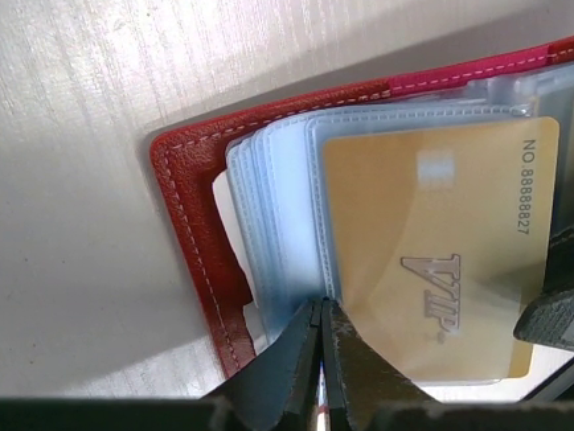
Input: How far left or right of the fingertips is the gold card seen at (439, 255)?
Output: 0.031 m right
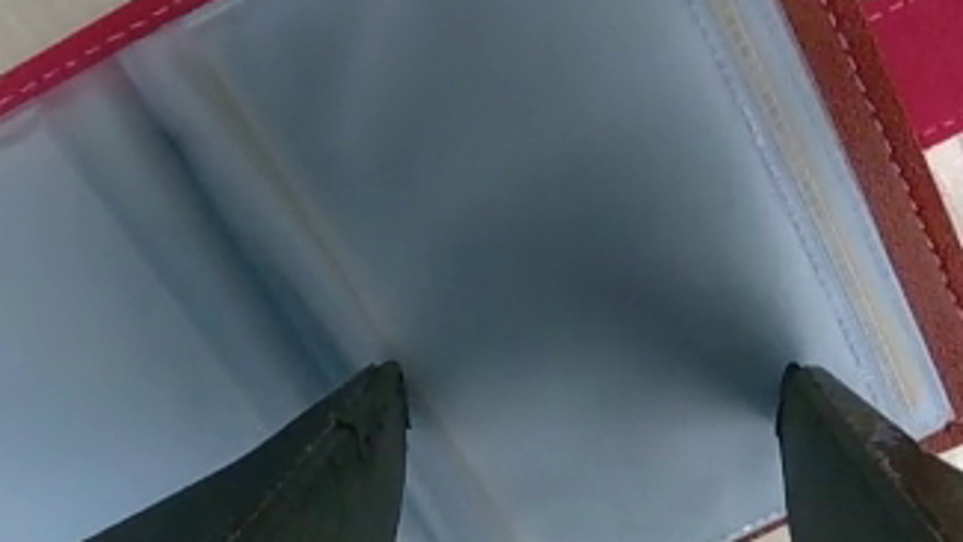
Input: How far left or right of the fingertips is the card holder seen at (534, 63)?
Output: 0.006 m left
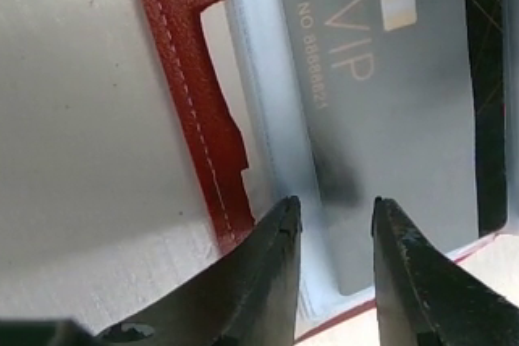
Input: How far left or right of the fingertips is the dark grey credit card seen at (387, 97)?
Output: 0.012 m right
